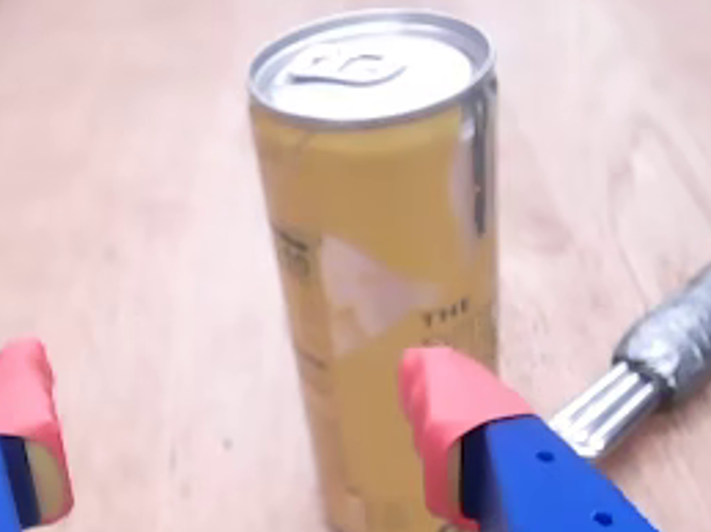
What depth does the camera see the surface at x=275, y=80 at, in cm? Close to 17.9 cm.
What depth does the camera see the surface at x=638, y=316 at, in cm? Close to 29.7 cm.
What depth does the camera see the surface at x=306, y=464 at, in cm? Close to 25.7 cm.
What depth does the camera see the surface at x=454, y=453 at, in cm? Close to 12.3 cm.
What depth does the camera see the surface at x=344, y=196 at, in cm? Close to 17.5 cm.
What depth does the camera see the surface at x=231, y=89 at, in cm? Close to 46.9 cm.
